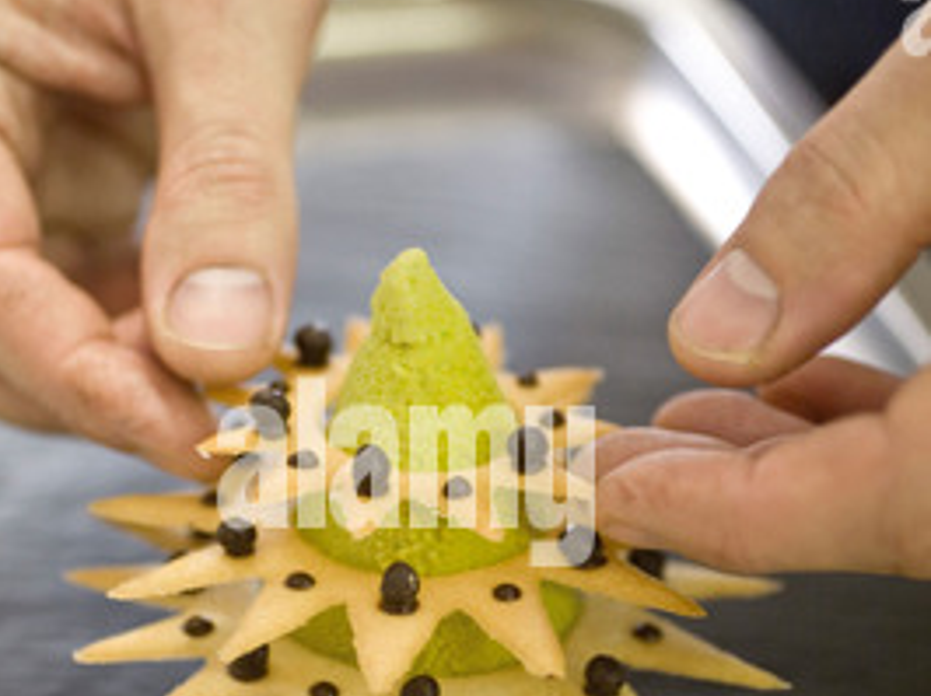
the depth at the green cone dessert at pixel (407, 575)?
Its depth is about 38.7 centimetres.
